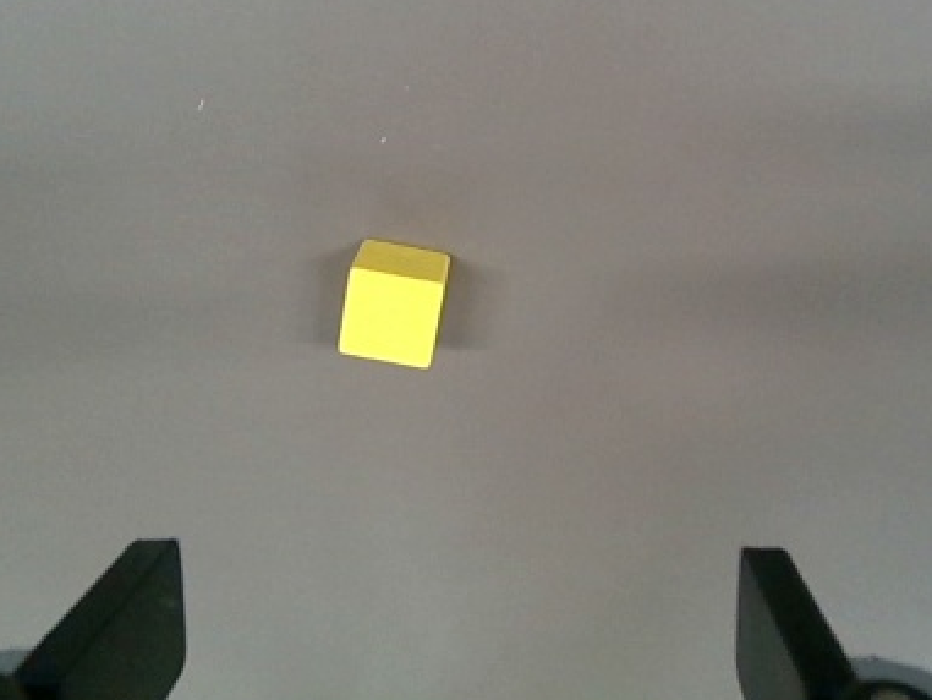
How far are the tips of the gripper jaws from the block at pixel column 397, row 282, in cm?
32.4 cm, roughly.
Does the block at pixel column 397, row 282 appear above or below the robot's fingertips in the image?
The block at pixel column 397, row 282 appears above the robot's fingertips in the image.
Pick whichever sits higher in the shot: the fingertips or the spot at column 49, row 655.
The fingertips are higher in the shot.
